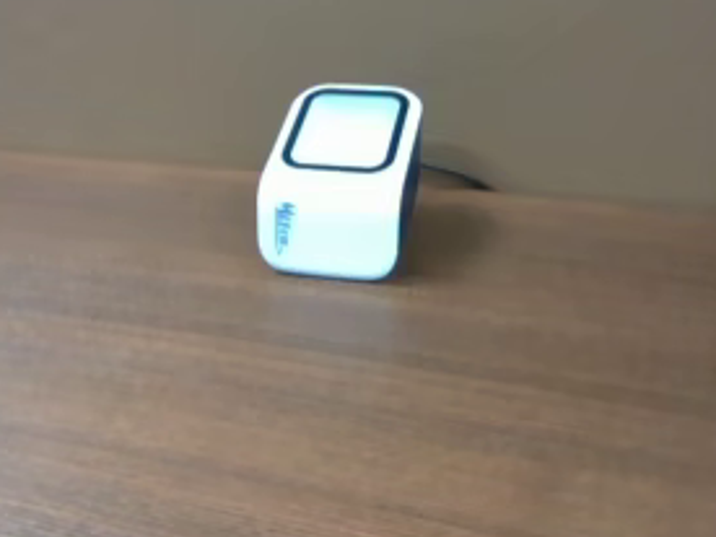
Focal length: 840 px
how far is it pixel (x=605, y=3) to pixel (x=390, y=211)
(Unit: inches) 8
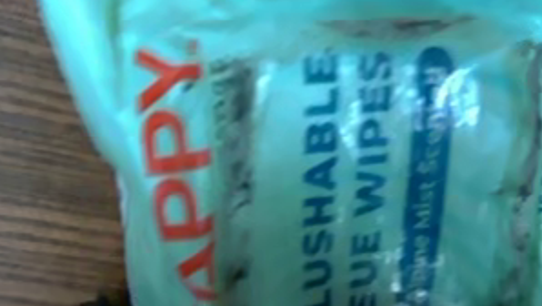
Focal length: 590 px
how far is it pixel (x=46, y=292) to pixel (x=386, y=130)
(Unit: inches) 3
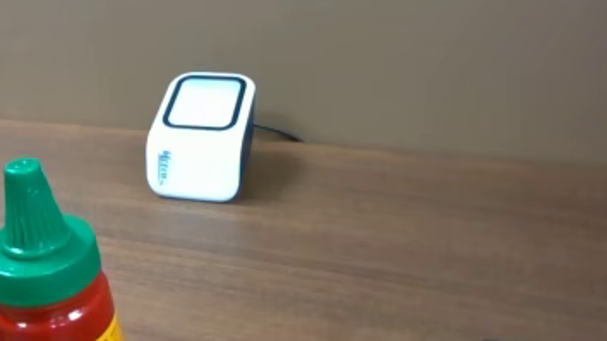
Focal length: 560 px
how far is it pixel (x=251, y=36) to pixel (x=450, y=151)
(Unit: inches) 10
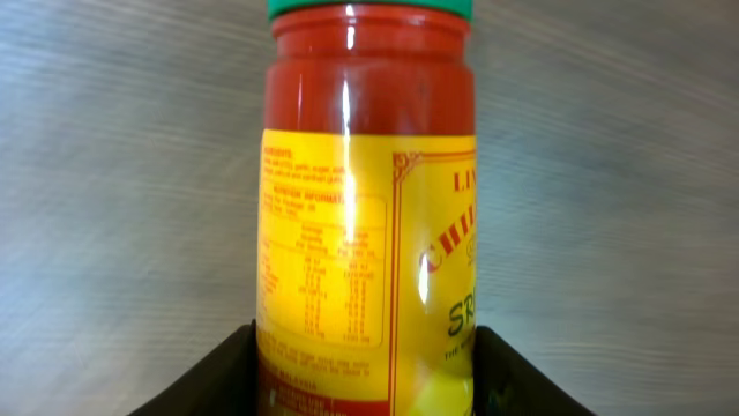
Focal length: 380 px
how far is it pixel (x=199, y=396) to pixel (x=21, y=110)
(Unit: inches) 3
